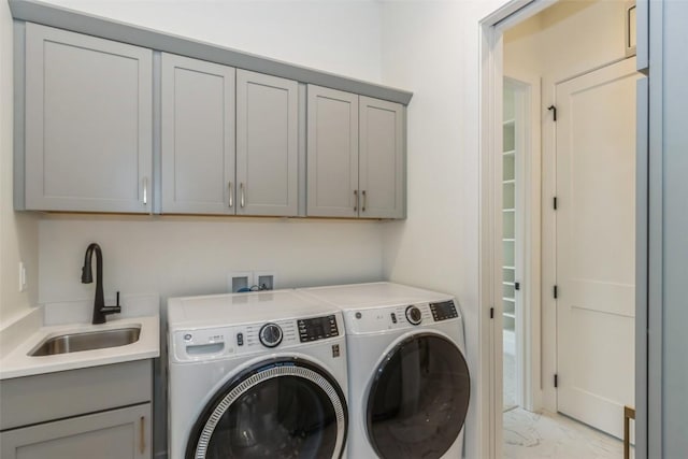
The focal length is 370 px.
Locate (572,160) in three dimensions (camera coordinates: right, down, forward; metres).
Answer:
(1.57, -0.47, 2.53)

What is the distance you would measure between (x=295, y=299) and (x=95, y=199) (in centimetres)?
99

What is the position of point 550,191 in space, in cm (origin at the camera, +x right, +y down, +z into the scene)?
(149, -27, 266)

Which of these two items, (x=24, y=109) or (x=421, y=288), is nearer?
(x=24, y=109)

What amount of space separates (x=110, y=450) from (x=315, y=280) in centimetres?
135

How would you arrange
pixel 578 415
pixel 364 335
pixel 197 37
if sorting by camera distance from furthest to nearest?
pixel 578 415, pixel 197 37, pixel 364 335

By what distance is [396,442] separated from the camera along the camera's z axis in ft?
5.32

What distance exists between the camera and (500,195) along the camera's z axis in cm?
188

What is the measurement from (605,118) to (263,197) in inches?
86.5

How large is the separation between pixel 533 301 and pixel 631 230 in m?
0.77

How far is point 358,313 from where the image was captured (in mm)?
1638

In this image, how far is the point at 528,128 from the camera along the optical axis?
2.67m

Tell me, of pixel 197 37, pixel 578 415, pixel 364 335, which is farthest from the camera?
pixel 578 415

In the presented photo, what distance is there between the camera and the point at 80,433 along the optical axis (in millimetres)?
1280

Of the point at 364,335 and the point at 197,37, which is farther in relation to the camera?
the point at 197,37

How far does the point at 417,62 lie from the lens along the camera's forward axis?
7.50 feet

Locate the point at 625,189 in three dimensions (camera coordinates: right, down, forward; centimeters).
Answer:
(172, -24, 226)

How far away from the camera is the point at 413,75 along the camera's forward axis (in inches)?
91.5

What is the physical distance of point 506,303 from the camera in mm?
3949

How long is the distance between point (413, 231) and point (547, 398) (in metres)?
1.63

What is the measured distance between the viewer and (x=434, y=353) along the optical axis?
1.71 meters

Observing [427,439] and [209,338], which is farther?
[427,439]

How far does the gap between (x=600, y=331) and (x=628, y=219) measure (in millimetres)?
742
